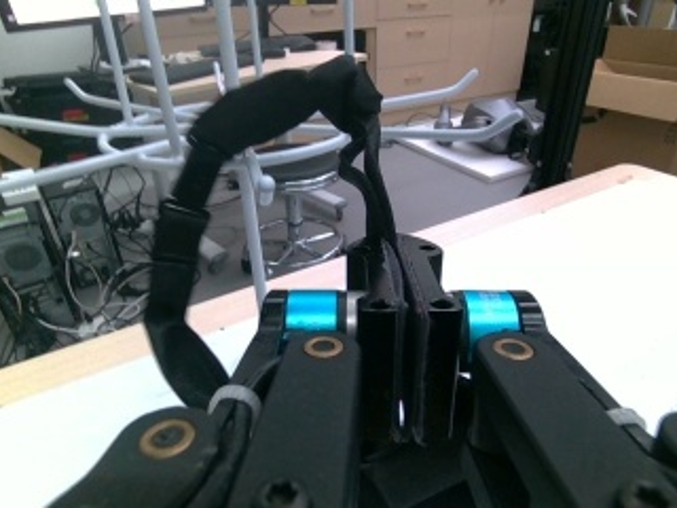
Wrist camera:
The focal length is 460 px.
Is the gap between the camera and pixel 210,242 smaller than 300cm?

yes

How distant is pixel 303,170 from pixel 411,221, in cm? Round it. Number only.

79

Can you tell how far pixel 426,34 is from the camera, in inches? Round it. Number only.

119

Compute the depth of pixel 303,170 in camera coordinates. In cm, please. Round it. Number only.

132

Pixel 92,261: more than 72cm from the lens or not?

yes

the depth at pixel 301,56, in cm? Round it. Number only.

167

